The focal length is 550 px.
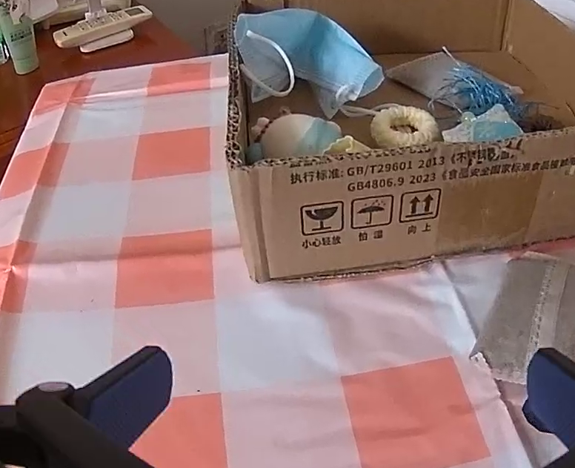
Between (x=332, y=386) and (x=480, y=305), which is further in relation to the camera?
(x=480, y=305)

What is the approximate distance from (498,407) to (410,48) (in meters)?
0.344

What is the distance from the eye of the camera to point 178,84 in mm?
464

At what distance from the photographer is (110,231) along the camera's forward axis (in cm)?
33.3

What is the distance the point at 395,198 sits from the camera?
263 mm

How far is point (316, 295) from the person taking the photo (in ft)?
0.954

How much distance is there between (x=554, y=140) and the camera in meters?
0.248

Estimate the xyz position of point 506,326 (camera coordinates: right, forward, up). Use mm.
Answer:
(106, 252, -46)

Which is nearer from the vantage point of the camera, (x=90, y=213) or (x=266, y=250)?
(x=266, y=250)

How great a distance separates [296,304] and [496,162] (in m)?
0.125

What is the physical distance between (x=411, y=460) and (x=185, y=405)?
4.15 inches

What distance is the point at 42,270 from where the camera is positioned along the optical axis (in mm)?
307

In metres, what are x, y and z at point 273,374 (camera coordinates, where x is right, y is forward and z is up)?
(-0.007, 0.257, -0.067)

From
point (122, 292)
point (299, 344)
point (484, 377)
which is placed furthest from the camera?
point (122, 292)

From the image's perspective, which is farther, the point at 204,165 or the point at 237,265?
the point at 204,165

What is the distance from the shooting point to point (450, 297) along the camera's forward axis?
0.283 m

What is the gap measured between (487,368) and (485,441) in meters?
0.039

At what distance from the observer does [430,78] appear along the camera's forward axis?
15.84 inches

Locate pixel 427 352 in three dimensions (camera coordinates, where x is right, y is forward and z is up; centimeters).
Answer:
(6.8, 26.0, -5.8)

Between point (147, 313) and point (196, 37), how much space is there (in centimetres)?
89.4

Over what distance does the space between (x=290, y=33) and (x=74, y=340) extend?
250 mm

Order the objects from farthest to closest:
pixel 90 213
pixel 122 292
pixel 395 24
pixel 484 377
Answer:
pixel 395 24 → pixel 90 213 → pixel 122 292 → pixel 484 377

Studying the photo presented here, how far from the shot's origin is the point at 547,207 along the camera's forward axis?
0.279m
